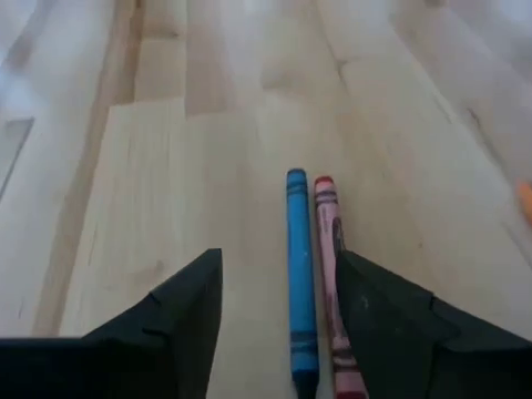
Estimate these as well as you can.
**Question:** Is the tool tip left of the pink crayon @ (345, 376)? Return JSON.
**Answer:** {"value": true}

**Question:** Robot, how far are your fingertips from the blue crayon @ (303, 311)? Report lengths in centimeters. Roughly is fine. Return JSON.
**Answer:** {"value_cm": 2}

